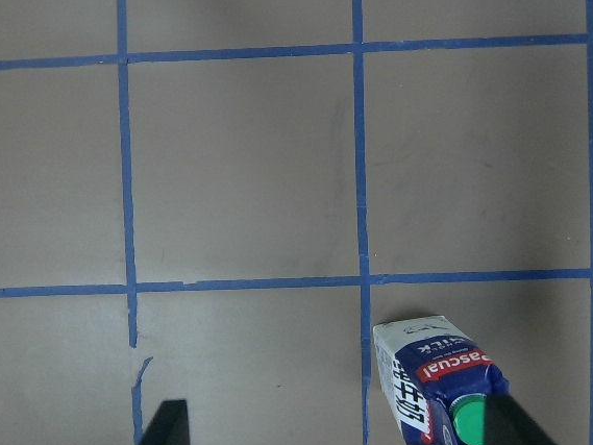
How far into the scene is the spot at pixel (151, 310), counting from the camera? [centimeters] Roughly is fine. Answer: 51 centimeters.
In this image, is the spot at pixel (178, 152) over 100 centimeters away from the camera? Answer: No.
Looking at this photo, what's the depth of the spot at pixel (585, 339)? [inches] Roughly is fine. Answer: 20 inches.
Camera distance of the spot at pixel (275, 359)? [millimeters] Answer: 510 millimeters.
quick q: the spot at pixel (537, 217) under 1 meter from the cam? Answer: Yes.
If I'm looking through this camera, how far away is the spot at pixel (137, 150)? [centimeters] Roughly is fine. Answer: 50 centimeters.
